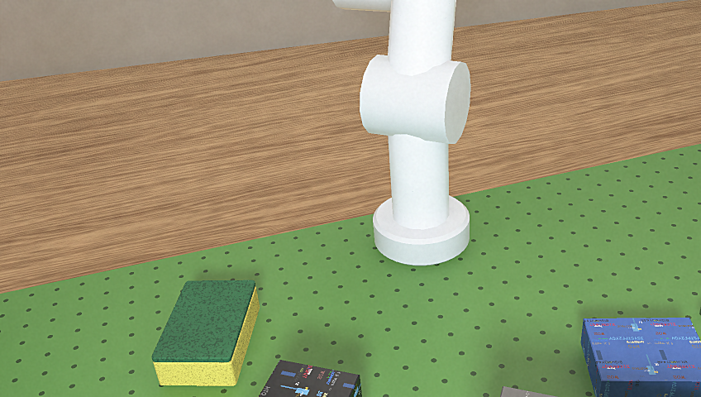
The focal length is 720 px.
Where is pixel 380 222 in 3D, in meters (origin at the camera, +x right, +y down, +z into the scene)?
(0.033, 0.027, 0.789)

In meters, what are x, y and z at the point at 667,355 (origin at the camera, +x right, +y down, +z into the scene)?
(0.261, 0.129, 0.592)

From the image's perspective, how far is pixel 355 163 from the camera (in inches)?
89.23

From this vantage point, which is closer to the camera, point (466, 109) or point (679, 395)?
point (679, 395)

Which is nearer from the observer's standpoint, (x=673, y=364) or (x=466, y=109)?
(x=673, y=364)

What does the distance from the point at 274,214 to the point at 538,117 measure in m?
0.995

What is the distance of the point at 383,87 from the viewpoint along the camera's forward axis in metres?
0.699

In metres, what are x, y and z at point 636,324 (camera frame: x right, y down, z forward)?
(0.249, 0.110, 0.626)

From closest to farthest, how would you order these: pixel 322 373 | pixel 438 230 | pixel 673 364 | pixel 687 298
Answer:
pixel 322 373
pixel 673 364
pixel 687 298
pixel 438 230

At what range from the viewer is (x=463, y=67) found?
705 mm

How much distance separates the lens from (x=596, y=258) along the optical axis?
75.9 centimetres

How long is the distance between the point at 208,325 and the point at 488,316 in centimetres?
26.7

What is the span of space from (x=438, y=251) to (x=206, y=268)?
259 mm

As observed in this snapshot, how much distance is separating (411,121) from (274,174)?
157.8 centimetres

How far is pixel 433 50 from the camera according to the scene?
26.98 inches

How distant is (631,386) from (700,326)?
133mm

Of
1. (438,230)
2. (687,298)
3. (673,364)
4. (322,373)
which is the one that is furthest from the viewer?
(438,230)

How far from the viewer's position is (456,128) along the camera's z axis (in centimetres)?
71.8

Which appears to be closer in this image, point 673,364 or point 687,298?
point 673,364

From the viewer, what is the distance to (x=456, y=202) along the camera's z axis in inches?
31.96

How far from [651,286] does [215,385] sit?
0.433 meters

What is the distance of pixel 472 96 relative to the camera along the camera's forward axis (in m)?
2.632

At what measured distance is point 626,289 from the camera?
2.340ft
